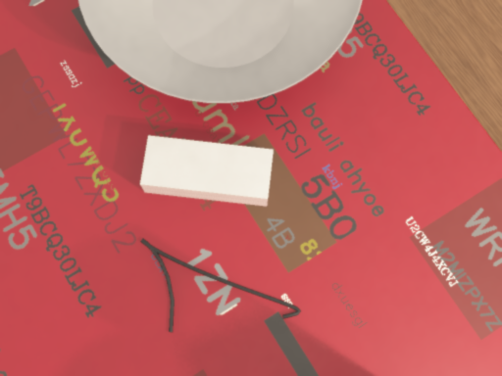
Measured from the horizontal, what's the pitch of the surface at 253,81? 41 deg
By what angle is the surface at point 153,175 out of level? 0 deg
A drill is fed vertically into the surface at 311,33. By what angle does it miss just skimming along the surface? 50 deg
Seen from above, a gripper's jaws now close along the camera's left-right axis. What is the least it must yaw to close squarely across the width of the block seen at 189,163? 85 deg
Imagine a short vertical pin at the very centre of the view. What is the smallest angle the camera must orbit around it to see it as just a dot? 15 deg
